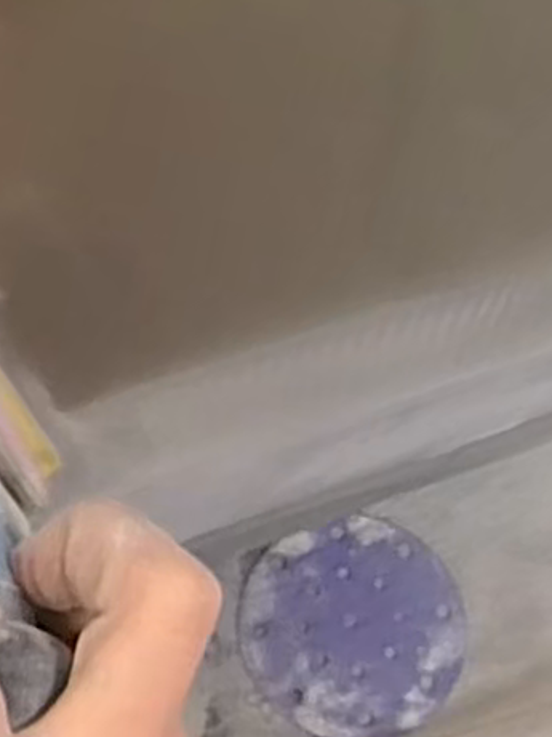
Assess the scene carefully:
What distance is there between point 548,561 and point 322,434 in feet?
1.455

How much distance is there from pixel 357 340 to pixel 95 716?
0.499 ft

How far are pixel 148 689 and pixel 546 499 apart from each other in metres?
0.616

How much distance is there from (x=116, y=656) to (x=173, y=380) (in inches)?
4.52

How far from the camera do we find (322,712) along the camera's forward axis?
0.713 metres

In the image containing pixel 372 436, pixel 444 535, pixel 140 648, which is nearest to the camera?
pixel 140 648

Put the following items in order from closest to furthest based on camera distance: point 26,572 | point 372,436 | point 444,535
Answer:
point 26,572 → point 372,436 → point 444,535

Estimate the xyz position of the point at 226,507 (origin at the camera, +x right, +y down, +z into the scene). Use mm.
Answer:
(-17, 47, 381)

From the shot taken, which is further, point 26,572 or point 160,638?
point 26,572

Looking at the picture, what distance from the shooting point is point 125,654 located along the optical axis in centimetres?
20.5

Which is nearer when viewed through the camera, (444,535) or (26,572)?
(26,572)

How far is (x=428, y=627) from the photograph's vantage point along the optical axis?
0.738 metres

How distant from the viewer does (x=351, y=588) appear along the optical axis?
749 millimetres

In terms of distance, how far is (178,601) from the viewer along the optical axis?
0.207m

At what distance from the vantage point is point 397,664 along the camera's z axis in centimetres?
72.5

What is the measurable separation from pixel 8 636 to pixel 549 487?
2.061 feet

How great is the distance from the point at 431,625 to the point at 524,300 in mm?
438

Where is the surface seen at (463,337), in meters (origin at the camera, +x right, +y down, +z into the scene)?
(0.057, -0.010, 0.346)

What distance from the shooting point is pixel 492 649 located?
736 mm

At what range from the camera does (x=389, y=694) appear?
0.716 meters

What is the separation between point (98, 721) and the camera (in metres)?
0.203

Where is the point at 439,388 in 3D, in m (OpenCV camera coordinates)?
(0.053, 0.006, 0.367)
